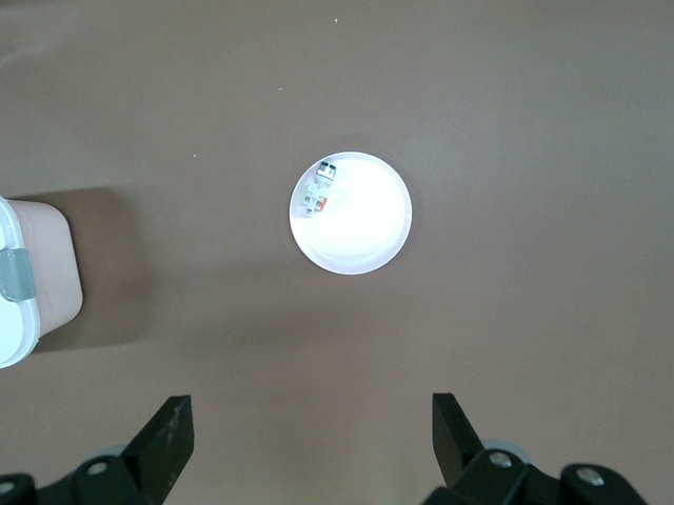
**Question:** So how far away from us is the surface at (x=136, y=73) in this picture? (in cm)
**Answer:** 61.7

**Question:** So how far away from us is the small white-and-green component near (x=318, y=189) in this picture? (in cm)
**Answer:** 59.4

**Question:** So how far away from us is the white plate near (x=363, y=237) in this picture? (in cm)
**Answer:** 63.0

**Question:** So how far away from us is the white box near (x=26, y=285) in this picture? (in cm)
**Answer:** 50.6

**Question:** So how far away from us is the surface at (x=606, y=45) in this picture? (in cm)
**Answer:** 58.5

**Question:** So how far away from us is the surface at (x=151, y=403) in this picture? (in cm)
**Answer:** 68.5

